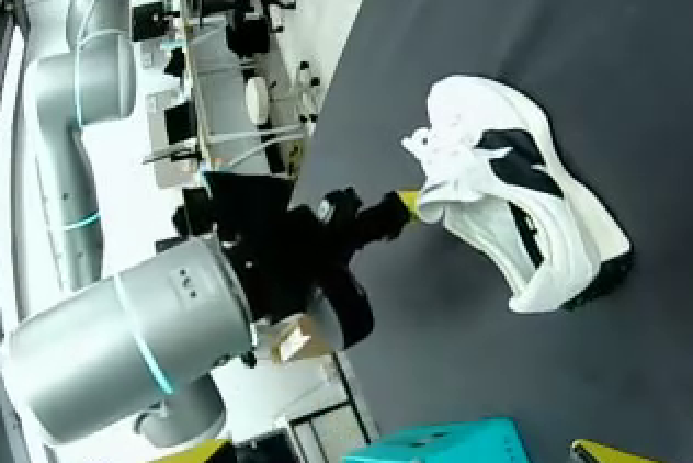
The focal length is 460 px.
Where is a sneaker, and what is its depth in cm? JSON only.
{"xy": [498, 185], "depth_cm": 39.4}
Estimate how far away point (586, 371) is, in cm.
46.8
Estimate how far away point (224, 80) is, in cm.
376.4
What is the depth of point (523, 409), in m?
0.583
